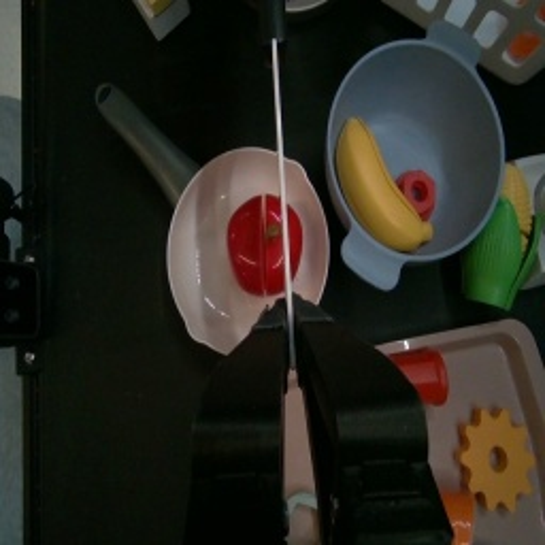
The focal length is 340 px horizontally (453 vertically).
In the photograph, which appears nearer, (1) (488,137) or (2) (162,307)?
(1) (488,137)

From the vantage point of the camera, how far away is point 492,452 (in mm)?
247

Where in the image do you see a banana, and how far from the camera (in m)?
(380, 188), 0.243 m

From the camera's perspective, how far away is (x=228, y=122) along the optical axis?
0.29m

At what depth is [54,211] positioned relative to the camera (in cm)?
28.6

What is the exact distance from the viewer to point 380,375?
8.3 cm

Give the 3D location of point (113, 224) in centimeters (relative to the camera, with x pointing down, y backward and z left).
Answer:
(-2.9, -28.3, 13.6)

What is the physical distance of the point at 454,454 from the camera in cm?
24.9

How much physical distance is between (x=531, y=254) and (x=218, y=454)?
251 millimetres

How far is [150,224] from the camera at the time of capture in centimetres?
28.2

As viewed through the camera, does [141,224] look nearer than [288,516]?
No

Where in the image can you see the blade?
(284,192)

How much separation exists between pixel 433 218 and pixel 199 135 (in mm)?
203

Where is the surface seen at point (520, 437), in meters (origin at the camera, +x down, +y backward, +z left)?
(0.092, -0.243, -0.181)

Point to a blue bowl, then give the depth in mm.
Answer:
[437,96], 252 mm

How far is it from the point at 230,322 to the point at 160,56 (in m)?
0.20

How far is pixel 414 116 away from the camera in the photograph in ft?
0.88

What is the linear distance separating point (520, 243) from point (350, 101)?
0.14m

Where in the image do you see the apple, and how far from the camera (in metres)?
[260,239], 0.222 metres

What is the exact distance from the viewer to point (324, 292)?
0.27m
